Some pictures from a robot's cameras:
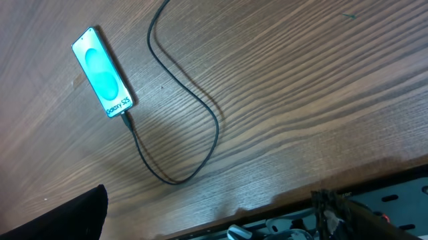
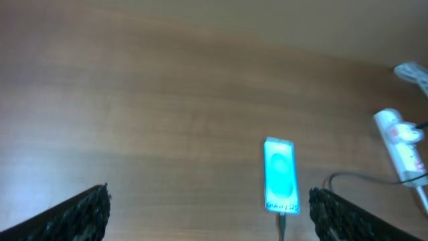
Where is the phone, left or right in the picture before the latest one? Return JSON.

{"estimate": "left"}

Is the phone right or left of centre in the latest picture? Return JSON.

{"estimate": "right"}

